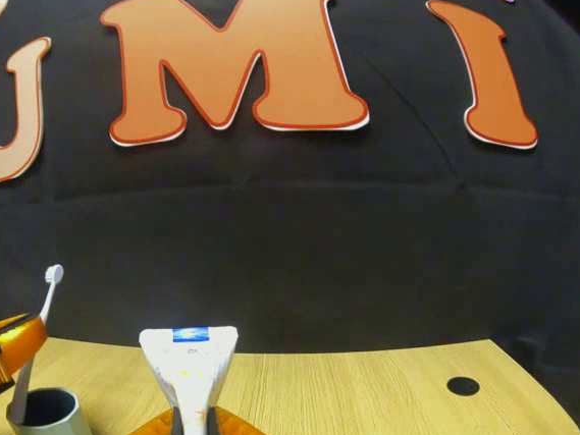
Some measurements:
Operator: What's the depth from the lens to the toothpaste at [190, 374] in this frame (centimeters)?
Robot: 12.9 cm or so.
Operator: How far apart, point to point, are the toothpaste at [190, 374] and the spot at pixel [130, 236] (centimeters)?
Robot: I'd say 38.0 cm.
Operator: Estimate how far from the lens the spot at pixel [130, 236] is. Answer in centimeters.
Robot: Its depth is about 45.0 cm.
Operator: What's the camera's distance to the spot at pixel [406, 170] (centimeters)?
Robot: Looks like 41.5 cm.
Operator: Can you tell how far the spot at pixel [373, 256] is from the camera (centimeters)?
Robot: 44.0 cm or so.
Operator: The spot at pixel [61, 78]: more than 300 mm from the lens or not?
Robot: yes
